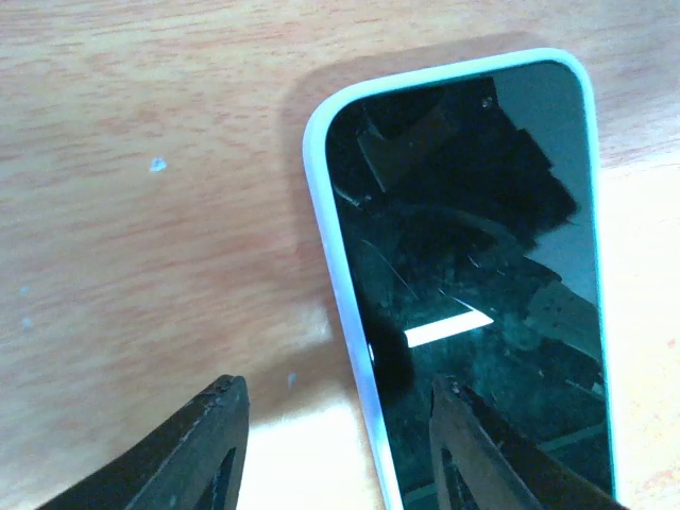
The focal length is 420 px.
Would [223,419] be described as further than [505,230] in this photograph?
No

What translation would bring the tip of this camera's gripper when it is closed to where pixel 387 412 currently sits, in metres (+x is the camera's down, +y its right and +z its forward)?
(0.007, 0.012, 0.011)

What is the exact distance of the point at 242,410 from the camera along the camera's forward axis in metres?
0.098

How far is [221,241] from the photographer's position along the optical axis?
9.7 centimetres

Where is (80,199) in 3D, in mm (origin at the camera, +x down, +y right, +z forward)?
(-11, -54, 87)

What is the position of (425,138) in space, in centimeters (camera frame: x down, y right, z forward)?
(-2.6, 2.0, 9.5)

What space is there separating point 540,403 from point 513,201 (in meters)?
0.060

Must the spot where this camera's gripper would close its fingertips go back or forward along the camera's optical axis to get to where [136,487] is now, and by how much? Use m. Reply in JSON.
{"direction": "back", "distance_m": 0.042}

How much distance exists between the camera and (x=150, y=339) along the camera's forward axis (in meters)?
0.097

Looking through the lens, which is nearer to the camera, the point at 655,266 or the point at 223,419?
the point at 223,419

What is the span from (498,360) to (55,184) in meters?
0.114

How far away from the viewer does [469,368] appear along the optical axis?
110mm

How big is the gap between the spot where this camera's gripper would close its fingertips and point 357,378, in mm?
9

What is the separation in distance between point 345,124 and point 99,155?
53mm

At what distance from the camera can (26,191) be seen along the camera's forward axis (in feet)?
0.277

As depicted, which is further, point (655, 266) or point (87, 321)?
point (655, 266)

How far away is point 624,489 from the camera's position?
0.153m

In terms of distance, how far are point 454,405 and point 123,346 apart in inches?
2.91

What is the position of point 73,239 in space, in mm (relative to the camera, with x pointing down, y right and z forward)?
(-3, -56, 88)

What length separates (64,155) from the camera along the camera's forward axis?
85mm

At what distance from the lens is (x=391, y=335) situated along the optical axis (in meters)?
0.102

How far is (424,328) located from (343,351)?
0.073 feet

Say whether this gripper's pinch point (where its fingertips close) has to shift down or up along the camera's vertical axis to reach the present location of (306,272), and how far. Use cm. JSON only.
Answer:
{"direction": "up", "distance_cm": 2.9}

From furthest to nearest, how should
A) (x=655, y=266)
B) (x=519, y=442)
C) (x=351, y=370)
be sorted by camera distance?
(x=655, y=266)
(x=351, y=370)
(x=519, y=442)

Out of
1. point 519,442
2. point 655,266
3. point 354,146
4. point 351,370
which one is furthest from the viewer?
point 655,266

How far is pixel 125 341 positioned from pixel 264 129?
58 mm

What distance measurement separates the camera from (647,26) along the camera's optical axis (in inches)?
4.72
